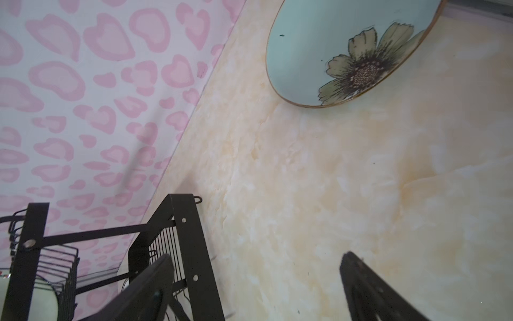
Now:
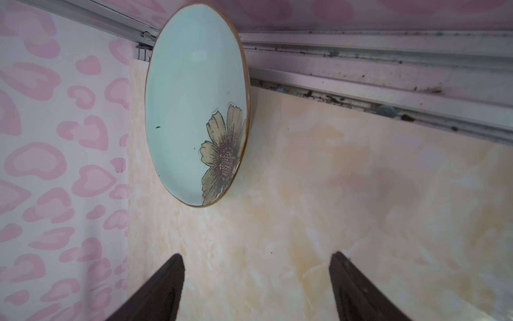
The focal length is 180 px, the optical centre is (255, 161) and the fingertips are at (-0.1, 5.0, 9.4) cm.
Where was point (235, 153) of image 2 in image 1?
[384, 64]
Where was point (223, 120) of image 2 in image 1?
[376, 37]
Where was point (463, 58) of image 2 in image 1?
out of view
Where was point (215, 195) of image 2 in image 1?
[342, 98]
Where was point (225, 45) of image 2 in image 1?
out of view
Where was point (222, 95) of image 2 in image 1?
[389, 12]
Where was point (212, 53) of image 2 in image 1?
out of view
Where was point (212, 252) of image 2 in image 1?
[293, 158]
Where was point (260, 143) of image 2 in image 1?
[411, 64]
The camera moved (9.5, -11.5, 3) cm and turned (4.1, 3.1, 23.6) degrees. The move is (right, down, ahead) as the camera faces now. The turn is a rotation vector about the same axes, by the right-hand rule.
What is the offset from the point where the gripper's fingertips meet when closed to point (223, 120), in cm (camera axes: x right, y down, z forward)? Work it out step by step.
In image 1: (376, 37)
Lens distortion: small
Without the rotation = (376, 37) rotated by (-4.1, -3.1, -23.6) degrees = (305, 25)
Parallax in y = 25 - 120 = -95 px
Pixels from centre = 25 - 161 = -136 px
Depth = (focal length * move down - pixels from centre * move ahead) / parallax = (180 * (-11.5) - (-136) * 3) / (-95) = (-2070 - (-408)) / (-95) = -1662 / (-95) = 17.5 cm
Right of the camera: about -3.1 cm
Down from the camera: about -3.7 cm
Offset = (right, down, depth) - fingertips = (-3.1, -3.7, 17.5) - (-0.1, 5.0, 9.4) = (-3.0, -8.7, 8.1) cm
Between the fingers? no
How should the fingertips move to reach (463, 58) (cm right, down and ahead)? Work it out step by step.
In image 1: out of view, so can't triangulate
Depth by eye: about 11.1 cm
Right of the camera: about 12.9 cm
Down from the camera: about -6.0 cm
Offset = (right, down, depth) - fingertips = (12.9, -6.0, 11.1) - (-0.1, 5.0, 9.4) = (13.0, -11.0, 1.7) cm
Between the fingers? no
